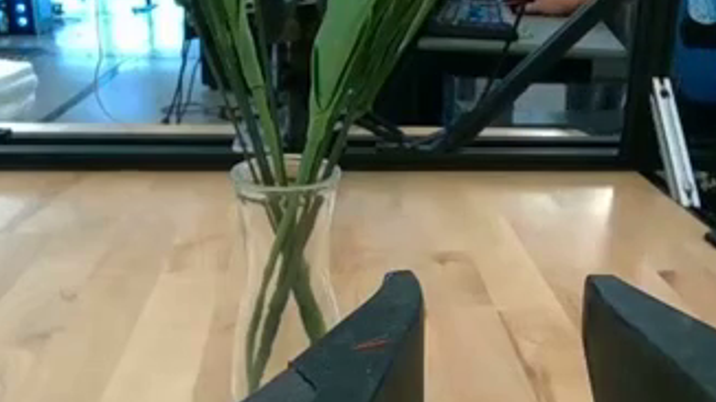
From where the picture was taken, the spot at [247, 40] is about 0.276 meters away.
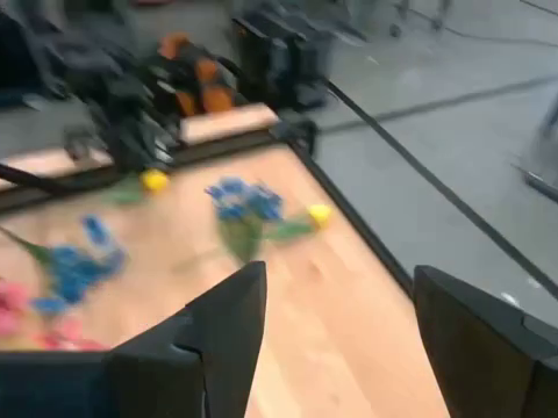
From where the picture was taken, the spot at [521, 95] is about 2.692 meters away.
